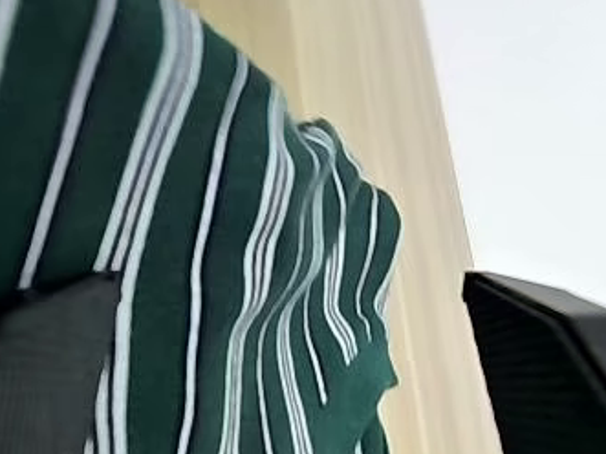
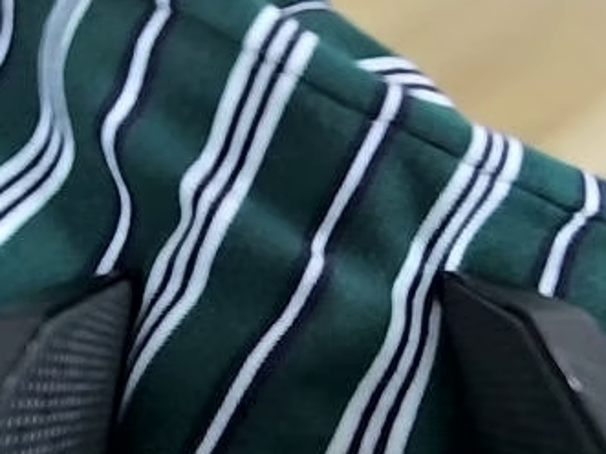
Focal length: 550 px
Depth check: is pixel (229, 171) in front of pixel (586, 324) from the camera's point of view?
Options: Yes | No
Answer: No
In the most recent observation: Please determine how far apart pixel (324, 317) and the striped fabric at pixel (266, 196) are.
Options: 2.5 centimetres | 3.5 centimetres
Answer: 2.5 centimetres
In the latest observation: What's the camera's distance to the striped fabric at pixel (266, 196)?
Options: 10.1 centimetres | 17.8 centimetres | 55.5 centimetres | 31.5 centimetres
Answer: 10.1 centimetres
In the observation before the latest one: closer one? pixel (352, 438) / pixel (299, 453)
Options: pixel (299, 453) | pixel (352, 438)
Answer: pixel (299, 453)
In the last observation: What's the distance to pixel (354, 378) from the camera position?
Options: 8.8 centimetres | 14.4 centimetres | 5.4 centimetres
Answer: 8.8 centimetres
